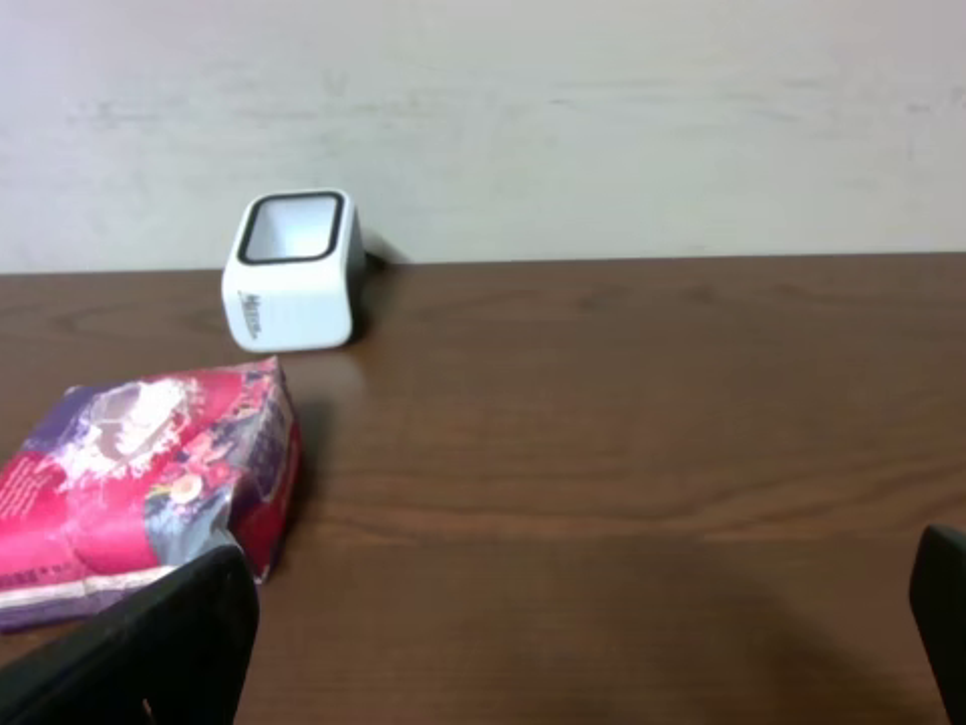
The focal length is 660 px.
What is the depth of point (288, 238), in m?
0.488
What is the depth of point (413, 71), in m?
0.528
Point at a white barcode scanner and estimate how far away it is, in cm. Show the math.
Position in the image: (286, 270)
Endpoints: (224, 270), (355, 270)
Size in the image = 355 − 224 = 131 px
Real size ≈ 9.0 cm
Depth = focal length × real size ÷ size in the image = 660 × 9.0 ÷ 131 = 45.3 cm
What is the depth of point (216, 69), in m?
0.530
